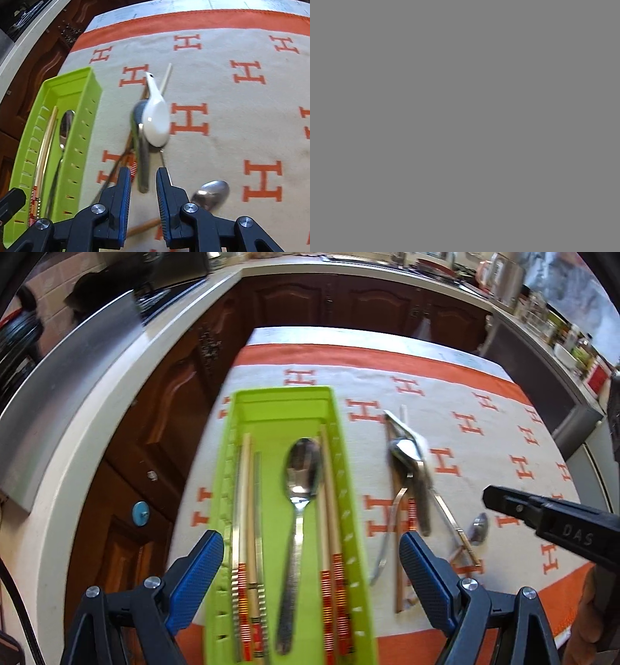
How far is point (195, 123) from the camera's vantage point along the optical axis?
0.221 m

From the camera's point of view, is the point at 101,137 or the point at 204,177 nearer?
the point at 204,177

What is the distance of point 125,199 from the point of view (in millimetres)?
88

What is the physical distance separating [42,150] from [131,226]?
197mm

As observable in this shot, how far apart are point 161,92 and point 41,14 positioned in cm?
50.8

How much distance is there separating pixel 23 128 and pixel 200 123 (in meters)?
0.439

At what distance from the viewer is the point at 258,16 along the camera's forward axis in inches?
10.95

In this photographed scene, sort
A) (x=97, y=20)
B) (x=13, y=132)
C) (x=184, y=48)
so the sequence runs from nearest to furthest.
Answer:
(x=184, y=48), (x=13, y=132), (x=97, y=20)

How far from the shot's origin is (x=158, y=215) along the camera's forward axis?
18.3 cm

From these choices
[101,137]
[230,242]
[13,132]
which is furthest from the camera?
[13,132]

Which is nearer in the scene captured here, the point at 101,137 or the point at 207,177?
the point at 207,177

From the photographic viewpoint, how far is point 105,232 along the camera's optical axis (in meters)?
0.065

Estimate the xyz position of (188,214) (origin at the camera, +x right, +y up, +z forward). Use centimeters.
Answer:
(1.5, -3.9, 7.4)

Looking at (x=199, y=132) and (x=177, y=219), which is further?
(x=199, y=132)

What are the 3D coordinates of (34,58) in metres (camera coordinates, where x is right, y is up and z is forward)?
(-0.341, 0.197, 0.417)

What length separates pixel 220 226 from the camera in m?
0.071

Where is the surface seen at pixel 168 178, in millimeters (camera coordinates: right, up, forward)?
(8, -32, 107)

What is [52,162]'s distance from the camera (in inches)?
10.03

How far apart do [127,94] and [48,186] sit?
0.618ft

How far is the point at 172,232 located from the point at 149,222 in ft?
0.409

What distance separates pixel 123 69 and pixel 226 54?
17.4cm

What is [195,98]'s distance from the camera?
236mm

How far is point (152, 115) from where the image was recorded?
20.7 centimetres
